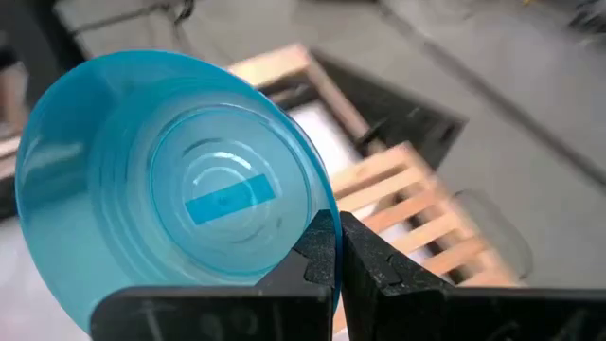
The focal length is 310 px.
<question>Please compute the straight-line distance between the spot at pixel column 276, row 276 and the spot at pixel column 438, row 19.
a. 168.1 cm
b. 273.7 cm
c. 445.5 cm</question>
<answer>b.</answer>
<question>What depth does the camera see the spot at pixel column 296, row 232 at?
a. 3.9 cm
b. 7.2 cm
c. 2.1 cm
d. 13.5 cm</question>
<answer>d.</answer>
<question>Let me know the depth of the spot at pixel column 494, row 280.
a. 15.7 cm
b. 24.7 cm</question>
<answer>b.</answer>
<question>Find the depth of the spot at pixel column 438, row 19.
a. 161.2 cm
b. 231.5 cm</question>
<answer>b.</answer>
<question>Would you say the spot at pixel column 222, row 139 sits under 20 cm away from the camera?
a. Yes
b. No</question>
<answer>a.</answer>
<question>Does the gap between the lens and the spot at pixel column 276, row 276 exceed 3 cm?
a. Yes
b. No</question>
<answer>a.</answer>
